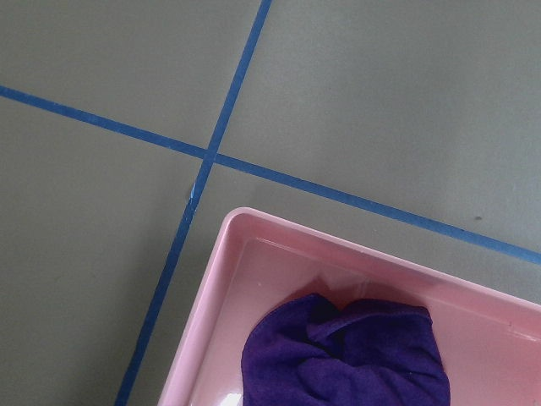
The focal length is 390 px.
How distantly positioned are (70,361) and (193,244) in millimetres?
146

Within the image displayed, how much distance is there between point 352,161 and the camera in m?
0.38

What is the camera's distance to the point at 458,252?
1.195 feet

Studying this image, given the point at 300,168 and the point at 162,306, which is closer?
the point at 162,306

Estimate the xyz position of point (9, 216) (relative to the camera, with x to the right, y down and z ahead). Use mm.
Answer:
(-245, 14, 364)

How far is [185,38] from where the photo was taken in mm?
400

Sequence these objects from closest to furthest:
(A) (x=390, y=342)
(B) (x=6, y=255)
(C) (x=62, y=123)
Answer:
1. (A) (x=390, y=342)
2. (B) (x=6, y=255)
3. (C) (x=62, y=123)

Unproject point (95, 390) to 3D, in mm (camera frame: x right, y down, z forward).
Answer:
(-153, 164, 338)

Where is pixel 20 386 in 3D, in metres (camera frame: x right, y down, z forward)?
(-0.218, 0.161, 0.338)

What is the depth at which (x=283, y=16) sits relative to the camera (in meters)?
0.41

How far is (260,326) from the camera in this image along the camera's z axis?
34.2 centimetres

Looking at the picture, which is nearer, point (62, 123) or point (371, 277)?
point (371, 277)

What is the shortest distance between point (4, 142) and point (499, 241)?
1.580 feet

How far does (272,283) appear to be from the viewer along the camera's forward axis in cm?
35.5

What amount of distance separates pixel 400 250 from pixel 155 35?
12.74 inches

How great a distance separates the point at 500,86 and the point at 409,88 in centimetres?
9.3

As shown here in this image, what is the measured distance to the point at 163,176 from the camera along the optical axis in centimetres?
37.3

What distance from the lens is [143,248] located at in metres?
0.36

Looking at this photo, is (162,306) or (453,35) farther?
(453,35)

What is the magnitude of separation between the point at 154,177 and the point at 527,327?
363 millimetres

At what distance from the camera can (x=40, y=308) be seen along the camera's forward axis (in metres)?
0.35

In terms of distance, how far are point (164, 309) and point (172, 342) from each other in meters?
0.03

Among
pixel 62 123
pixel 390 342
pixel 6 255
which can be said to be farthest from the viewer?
pixel 62 123
